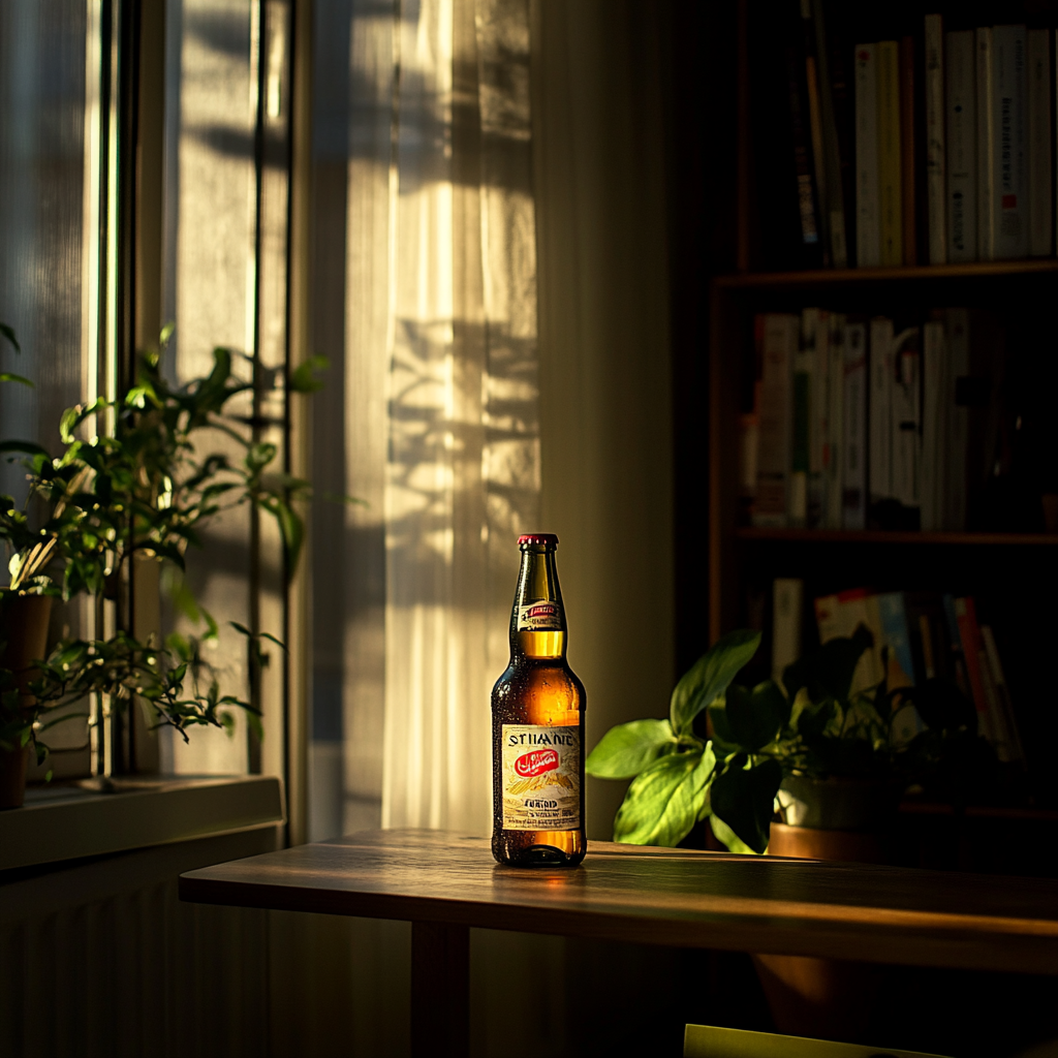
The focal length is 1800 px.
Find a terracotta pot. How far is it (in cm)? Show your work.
Position in the image: (826, 978)
Endpoints: (814, 1036), (834, 780)
Apparent span = √((834 − 814)² + (1036 − 780)²) = 257 px
Physical span ≈ 21.4 cm
Depth = focal length × physical span ÷ apparent span = 1800 × 21.4 ÷ 257 = 149.9 cm
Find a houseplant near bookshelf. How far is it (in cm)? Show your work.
Position in the image: (792, 785)
Endpoints: (722, 640), (869, 1017)
Apparent span = √((869 − 722)² + (1017 − 640)²) = 405 px
Physical span ≈ 33.9 cm
Depth = focal length × physical span ÷ apparent span = 1800 × 33.9 ÷ 405 = 150.7 cm
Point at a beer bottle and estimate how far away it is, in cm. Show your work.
Position in the image: (536, 727)
Endpoints: (536, 533), (536, 864)
Apparent span = 864 − 533 = 331 px
Physical span ≈ 22.3 cm
Depth = focal length × physical span ÷ apparent span = 1800 × 22.3 ÷ 331 = 121.3 cm
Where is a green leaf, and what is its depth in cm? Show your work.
Position in the image: (710, 677)
Endpoints: (671, 721), (750, 631)
Apparent span = √((750 − 671)² + (721 − 631)²) = 120 px
Physical span ≈ 9.7 cm
Depth = focal length × physical span ÷ apparent span = 1800 × 9.7 ÷ 120 = 145.5 cm
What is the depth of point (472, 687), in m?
1.59
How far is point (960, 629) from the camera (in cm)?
177.1
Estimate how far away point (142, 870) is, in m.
1.39
